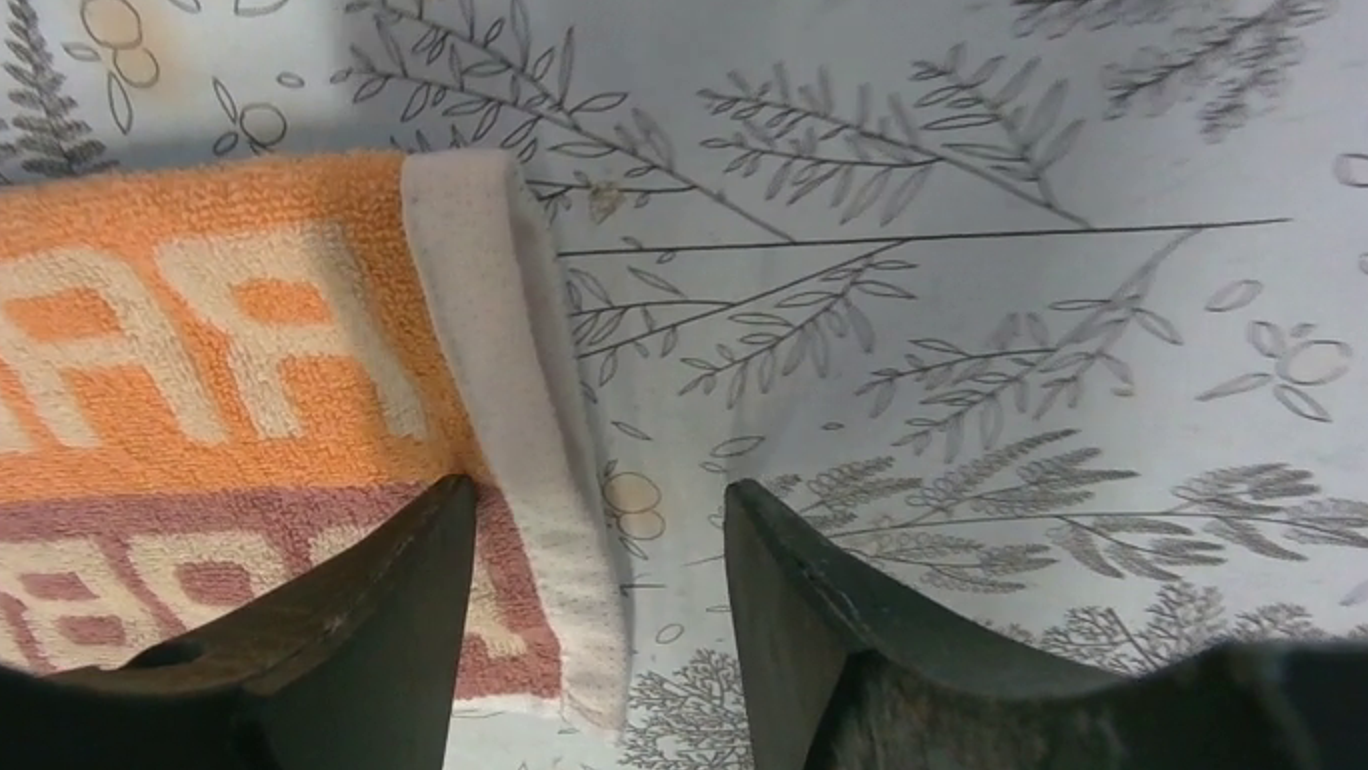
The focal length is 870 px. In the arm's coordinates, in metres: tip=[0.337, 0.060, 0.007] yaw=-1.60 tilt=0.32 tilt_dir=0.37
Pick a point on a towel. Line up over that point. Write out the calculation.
Towel: at (115, 383)
Spot straight below the gripper: (596, 489)
Error right in the picture ≈ -0.083 m
Error up in the picture ≈ 0.017 m
Picture right, in the arm's axes = (cos(yaw), sin(yaw)) = (cos(-1.60), sin(-1.60)) = (-0.029, -1.000)
Picture up, in the arm's axes = (-sin(yaw), cos(yaw)) = (1.000, -0.029)
Move = error right · picture right + error up · picture up = -0.083 · (-0.029, -1.000) + 0.017 · (1.000, -0.029) = (0.019, 0.083) m
Target = tip + move = (0.337, 0.060) + (0.019, 0.083) = (0.356, 0.143) m
Distance to move = √(0.019² + 0.083²) = 0.085 m
Lined up before the move (within 0.02 m)? 0.085 ≥ 0.02, so no
